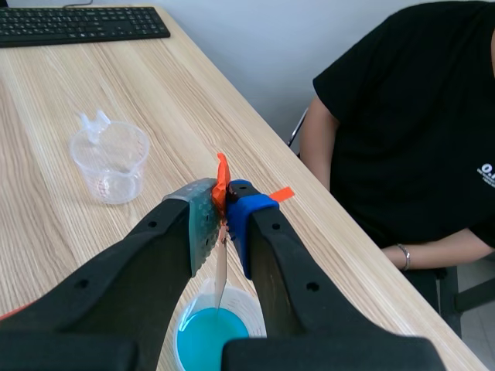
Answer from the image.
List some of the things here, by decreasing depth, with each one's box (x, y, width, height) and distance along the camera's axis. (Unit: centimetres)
- black chair: [287, 109, 208, 228], 119.4 cm
- black keyboard: [0, 7, 170, 41], 59.1 cm
- clear plastic cup: [70, 111, 79, 93], 46.2 cm
- cup of blue liquid: [174, 280, 92, 91], 34.3 cm
- clear plastic cup: [173, 279, 93, 92], 32.1 cm

